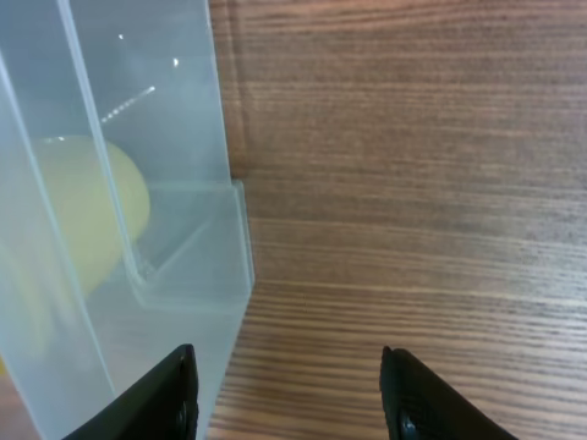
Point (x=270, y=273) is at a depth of 208mm.
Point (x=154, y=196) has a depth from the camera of 187mm.
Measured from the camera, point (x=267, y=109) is 172mm away.
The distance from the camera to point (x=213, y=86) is 171mm.
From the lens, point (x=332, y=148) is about 174mm away.
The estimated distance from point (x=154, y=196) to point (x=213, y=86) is 58mm.
